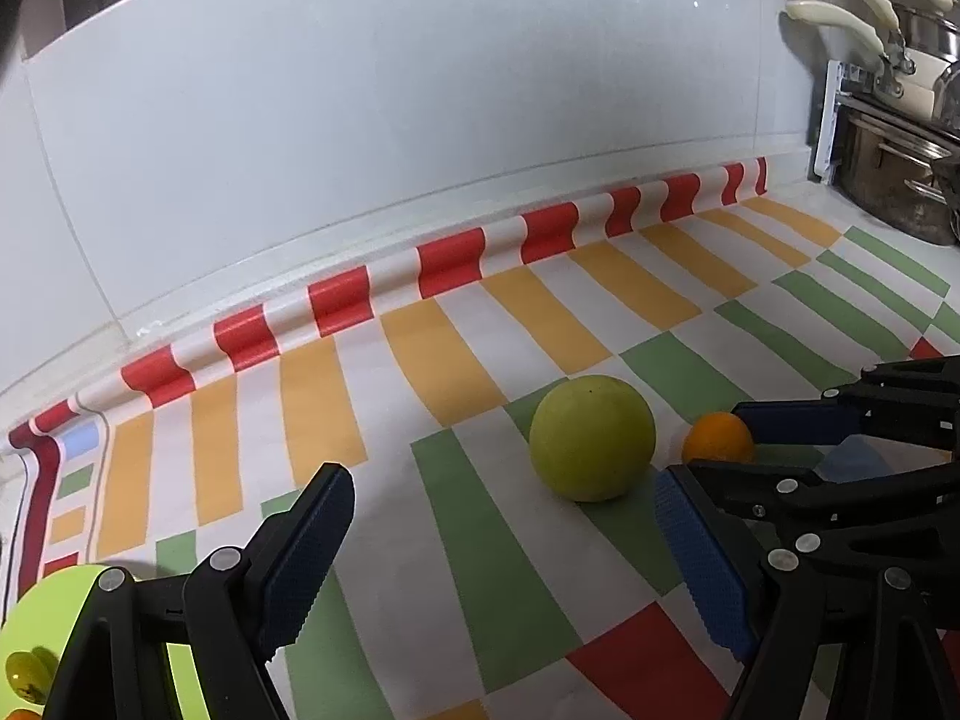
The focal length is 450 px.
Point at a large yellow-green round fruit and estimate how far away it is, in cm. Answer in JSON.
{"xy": [590, 434], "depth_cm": 15.3}
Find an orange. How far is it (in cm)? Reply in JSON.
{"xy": [716, 434], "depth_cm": 15.7}
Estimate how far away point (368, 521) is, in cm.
17.1
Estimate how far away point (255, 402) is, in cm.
22.9
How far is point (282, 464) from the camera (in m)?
0.195
